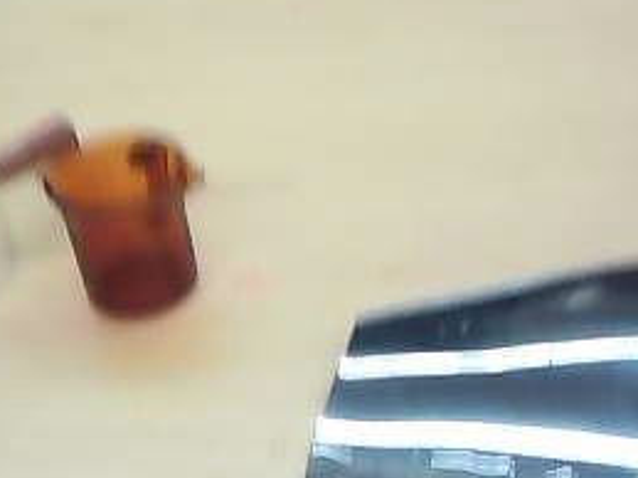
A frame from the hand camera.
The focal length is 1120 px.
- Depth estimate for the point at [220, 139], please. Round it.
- 58cm.
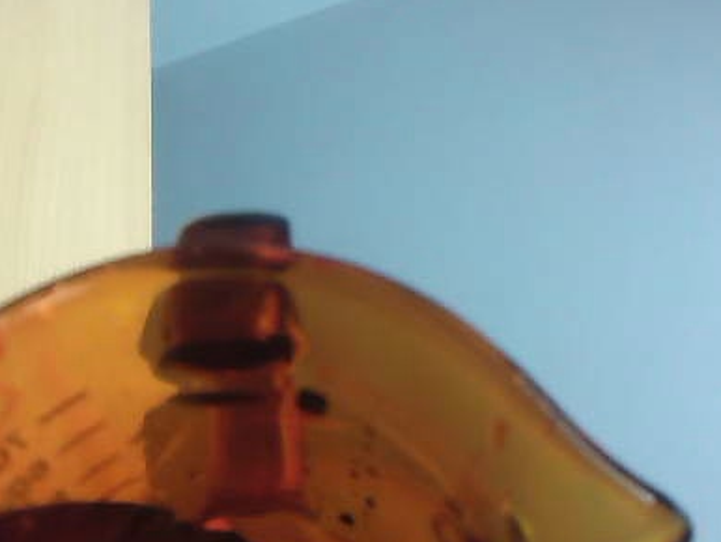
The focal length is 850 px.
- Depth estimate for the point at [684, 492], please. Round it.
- 163cm.
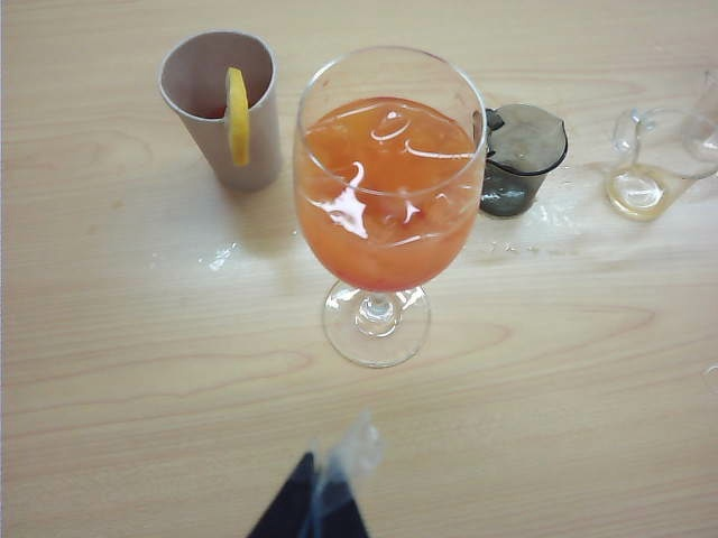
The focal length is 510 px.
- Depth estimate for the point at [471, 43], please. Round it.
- 46cm.
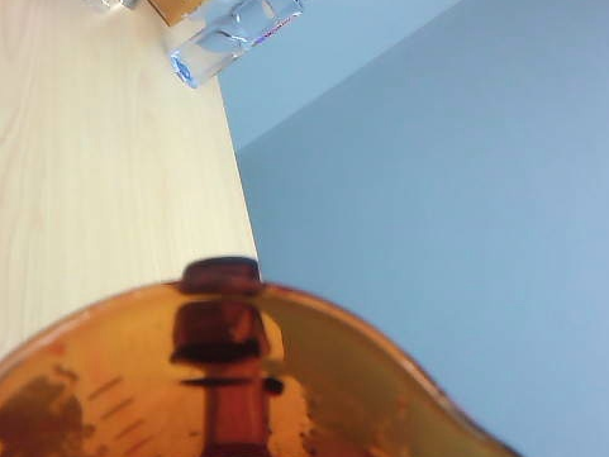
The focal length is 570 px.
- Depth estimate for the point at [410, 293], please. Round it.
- 184cm.
